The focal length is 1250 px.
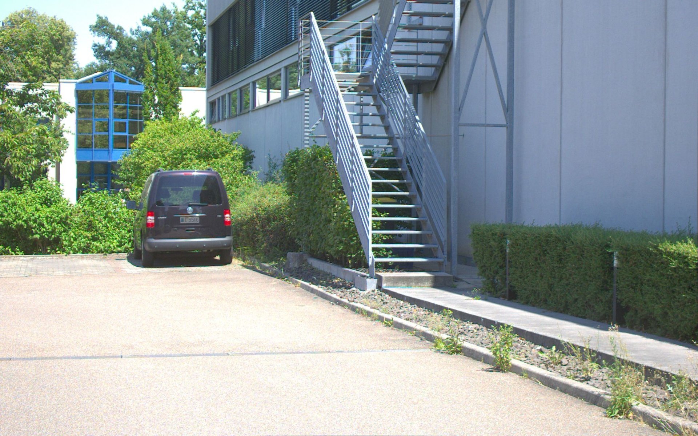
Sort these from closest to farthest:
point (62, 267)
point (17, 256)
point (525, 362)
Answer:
point (525, 362) < point (62, 267) < point (17, 256)

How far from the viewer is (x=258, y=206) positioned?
2571 centimetres

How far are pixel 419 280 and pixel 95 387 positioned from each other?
7598 mm

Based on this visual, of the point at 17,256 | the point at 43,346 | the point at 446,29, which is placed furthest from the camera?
the point at 17,256

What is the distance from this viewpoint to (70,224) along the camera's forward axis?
2721cm

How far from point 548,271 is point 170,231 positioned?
1095 centimetres

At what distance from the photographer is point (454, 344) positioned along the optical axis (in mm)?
12159

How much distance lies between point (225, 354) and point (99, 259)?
14856 millimetres

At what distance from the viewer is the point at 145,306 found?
1693 centimetres

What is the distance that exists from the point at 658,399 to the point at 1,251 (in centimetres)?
2063

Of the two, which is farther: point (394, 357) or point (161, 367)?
point (394, 357)

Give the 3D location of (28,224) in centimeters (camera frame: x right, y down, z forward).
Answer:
(-688, 24, 2691)

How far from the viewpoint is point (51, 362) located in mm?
11247

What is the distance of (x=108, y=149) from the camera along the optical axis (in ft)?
243

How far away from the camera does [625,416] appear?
27.7 feet

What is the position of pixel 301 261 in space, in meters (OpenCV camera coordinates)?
(-0.80, 0.84, 21.73)

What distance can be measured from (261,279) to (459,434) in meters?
13.0

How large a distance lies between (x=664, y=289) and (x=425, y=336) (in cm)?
291

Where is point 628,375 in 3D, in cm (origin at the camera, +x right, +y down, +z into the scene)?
(201, 115, 887)

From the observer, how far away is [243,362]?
1127 cm

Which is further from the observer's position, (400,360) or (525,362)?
(400,360)

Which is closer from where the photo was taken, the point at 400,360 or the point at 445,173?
the point at 400,360

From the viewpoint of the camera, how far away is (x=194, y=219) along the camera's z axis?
77.0 ft
